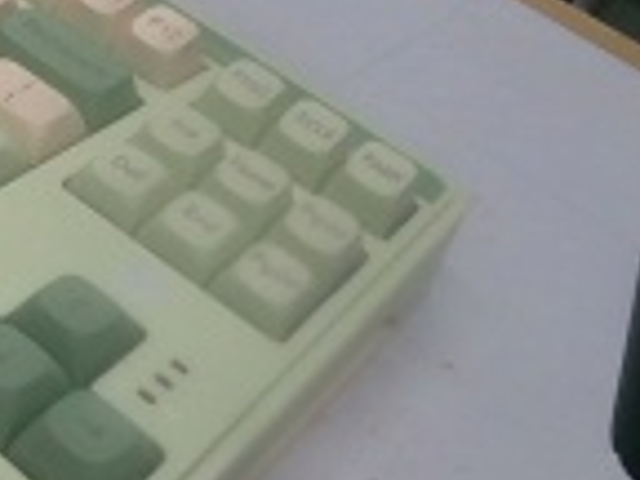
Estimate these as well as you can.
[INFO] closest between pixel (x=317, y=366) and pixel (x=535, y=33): pixel (x=317, y=366)
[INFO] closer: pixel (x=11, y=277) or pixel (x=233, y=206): pixel (x=11, y=277)
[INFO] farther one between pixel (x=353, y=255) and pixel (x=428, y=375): pixel (x=428, y=375)
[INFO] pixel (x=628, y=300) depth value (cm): 30.8
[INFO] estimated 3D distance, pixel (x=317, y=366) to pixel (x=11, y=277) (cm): 6.2
